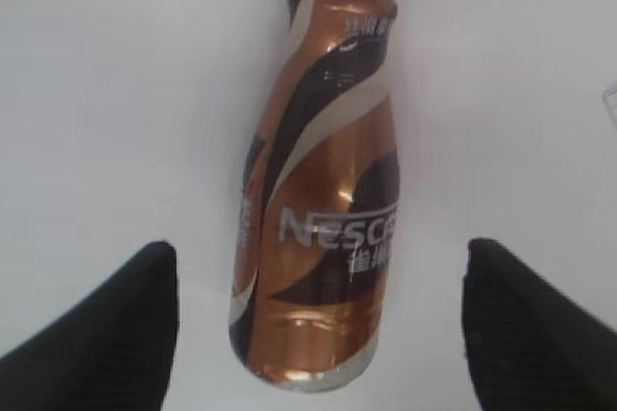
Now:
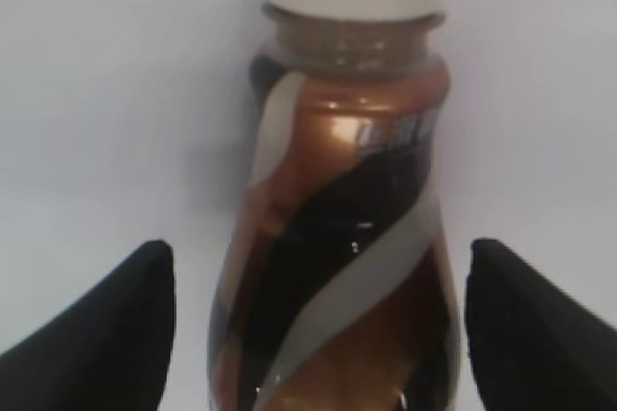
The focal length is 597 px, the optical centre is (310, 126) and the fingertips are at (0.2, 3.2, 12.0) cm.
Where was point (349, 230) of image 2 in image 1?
[339, 78]
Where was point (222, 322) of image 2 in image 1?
[258, 143]
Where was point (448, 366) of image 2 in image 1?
[392, 177]
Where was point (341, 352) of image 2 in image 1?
[329, 148]
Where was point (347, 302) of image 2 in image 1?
[335, 118]
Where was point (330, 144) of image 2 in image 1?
[330, 29]
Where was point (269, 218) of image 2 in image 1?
[294, 75]
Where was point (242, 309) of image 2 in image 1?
[273, 128]
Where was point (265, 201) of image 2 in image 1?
[292, 66]
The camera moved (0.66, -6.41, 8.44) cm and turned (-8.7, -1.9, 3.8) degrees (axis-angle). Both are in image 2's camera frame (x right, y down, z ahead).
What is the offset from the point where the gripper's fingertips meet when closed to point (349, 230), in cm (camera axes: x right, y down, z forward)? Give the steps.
Match in image 1: (339, 78)
Lens distortion: small
Without the rotation = (339, 78) rotated by (8.7, 1.9, -3.8) degrees = (353, -18)
Shift in y = -18 - 230 = -248 px
Pixels from centre = -18 - 126 = -144 px
Depth = (focal length * move down - pixels from centre * move ahead) / shift = (597 * (-6.41) - (-144) * 8.44) / (-248) = (-3826.77 - (-1215.36)) / (-248) = -2611.41 / (-248) = 10.5 cm
Right of the camera = (x - centre x) * depth / focal length = (349 - 310) * 10.5 / 597 = 0.7 cm
Down from the camera = (y - centre y) * depth / focal length = (230 - 126) * 10.5 / 597 = 1.8 cm
Offset = (right, down, depth) - fingertips = (0.7, 1.8, 10.5) - (0.2, 3.2, 12.0) = (0.5, -1.4, -1.5) cm
If I closed now, would that point be between the fingertips? no
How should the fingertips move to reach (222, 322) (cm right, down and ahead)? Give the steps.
Match in image 1: (258, 143)
Lens distortion: small
Without the rotation = (258, 143) rotated by (8.7, 1.9, -3.8) degrees = (276, 55)
Shift in y = 55 - 322 = -267 px
Pixels from centre = 55 - 126 = -71 px
Depth = (focal length * move down - pixels from centre * move ahead) / shift = (597 * (-6.41) - (-71) * 8.44) / (-267) = (-3826.77 - (-599.24)) / (-267) = -3227.53 / (-267) = 12.1 cm
Right of the camera = (x - centre x) * depth / focal length = (222 - 310) * 12.1 / 597 = -1.8 cm
Down from the camera = (y - centre y) * depth / focal length = (322 - 126) * 12.1 / 597 = 4.0 cm
Offset = (right, down, depth) - fingertips = (-1.8, 4.0, 12.1) - (0.2, 3.2, 12.0) = (-2.0, 0.8, 0.1) cm
If I closed now, would that point be between the fingertips? maybe
